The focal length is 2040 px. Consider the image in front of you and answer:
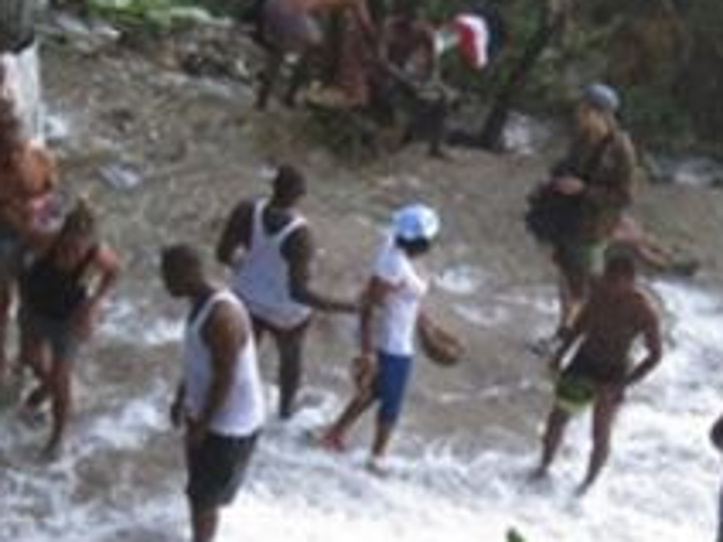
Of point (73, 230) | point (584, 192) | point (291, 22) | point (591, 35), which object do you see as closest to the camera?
point (73, 230)

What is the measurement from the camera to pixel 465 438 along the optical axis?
10.4 m

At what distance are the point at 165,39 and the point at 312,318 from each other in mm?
5079

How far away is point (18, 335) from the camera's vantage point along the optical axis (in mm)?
10194

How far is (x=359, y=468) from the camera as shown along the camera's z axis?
975 centimetres

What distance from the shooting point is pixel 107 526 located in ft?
28.9

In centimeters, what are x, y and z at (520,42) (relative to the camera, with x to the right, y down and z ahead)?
(121, -174, 1564)

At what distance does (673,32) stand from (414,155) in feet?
10.2

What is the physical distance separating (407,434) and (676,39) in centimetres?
665

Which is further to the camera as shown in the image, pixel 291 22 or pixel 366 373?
pixel 291 22

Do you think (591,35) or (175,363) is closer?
(175,363)

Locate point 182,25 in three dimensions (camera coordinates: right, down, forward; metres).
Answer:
(-1.32, -1.81, 15.19)

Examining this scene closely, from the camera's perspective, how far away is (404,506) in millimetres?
9516

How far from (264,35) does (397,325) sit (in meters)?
4.47

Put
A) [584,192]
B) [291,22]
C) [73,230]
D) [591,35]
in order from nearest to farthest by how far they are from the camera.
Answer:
[73,230] < [584,192] < [291,22] < [591,35]

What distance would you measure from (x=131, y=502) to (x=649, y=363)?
2426 mm

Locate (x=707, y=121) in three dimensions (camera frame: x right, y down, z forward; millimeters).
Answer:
(2828, -1223, 16705)

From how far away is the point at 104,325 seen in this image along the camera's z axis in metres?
10.6

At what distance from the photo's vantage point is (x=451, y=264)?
1248cm

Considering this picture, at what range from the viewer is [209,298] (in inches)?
319

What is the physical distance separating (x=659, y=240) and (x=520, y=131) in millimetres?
1866

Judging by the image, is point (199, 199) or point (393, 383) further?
point (199, 199)

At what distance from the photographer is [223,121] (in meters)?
13.3
